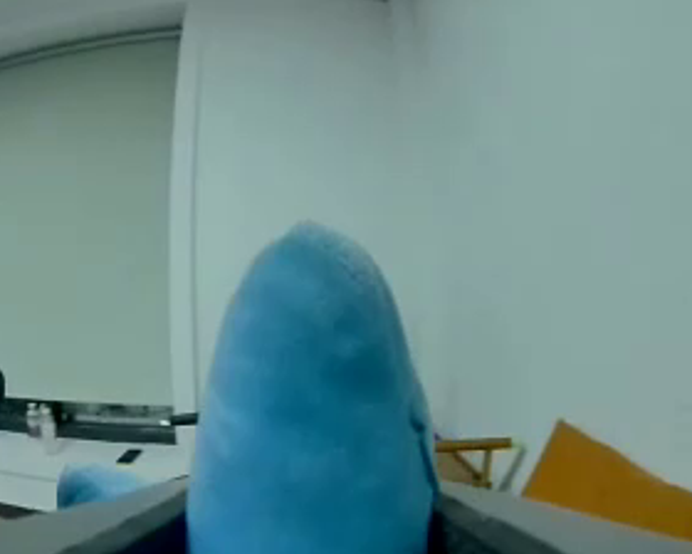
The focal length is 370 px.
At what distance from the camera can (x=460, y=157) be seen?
1165 millimetres

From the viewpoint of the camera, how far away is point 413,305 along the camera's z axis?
1511mm

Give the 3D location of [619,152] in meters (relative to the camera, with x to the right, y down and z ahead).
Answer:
(0.463, -0.214, 0.556)

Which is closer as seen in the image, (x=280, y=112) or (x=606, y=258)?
(x=606, y=258)

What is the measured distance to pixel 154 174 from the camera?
160.9 centimetres

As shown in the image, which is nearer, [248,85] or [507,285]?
[507,285]

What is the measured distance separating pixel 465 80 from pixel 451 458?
1.127 meters

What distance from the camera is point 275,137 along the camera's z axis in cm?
151.5

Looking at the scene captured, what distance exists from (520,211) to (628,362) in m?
0.442

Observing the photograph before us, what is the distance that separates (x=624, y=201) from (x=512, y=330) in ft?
1.391

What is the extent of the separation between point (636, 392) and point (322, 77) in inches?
62.62

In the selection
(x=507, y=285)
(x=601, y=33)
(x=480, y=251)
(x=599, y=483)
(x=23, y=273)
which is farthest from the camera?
(x=23, y=273)

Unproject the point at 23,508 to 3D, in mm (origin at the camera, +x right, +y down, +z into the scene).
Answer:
(-1540, 1106, 1226)

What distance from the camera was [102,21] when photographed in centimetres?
149.3

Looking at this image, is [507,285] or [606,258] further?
[507,285]

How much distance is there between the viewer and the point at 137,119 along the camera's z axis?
5.292 feet

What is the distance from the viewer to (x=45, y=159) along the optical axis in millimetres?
1529

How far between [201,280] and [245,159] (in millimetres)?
537

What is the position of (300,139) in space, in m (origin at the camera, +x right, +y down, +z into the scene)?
(-0.186, -0.578, 1.524)

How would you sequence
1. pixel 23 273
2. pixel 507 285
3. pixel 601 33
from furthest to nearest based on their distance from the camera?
1. pixel 23 273
2. pixel 507 285
3. pixel 601 33

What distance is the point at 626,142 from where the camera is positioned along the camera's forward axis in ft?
1.759

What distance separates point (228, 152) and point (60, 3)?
51.45 inches

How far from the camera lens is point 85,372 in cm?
149.6
